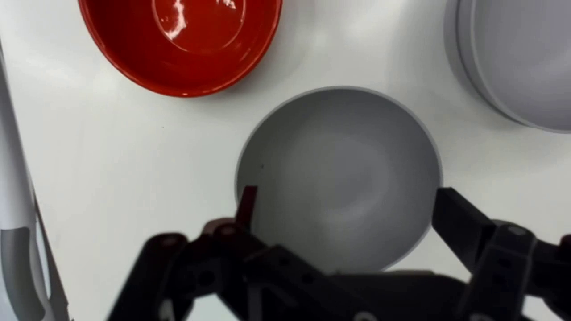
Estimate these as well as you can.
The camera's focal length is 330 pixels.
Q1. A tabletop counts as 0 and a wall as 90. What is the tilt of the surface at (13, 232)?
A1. Approx. 34°.

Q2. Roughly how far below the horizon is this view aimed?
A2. Approx. 75°.

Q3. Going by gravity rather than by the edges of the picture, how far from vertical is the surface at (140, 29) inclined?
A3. Approx. 38°.

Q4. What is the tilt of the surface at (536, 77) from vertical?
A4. Approx. 70°.

